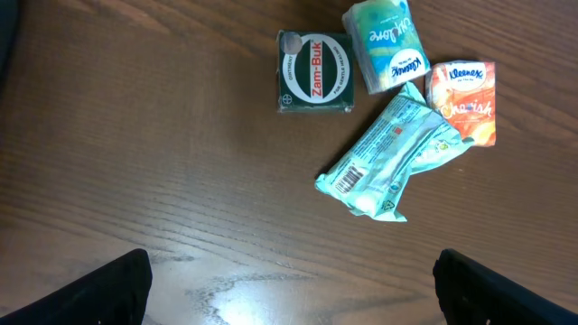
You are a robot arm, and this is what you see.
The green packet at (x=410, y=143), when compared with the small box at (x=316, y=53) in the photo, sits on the right.
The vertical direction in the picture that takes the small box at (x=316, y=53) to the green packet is down.
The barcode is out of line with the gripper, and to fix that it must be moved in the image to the left.
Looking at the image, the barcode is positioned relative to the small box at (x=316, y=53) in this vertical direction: down.
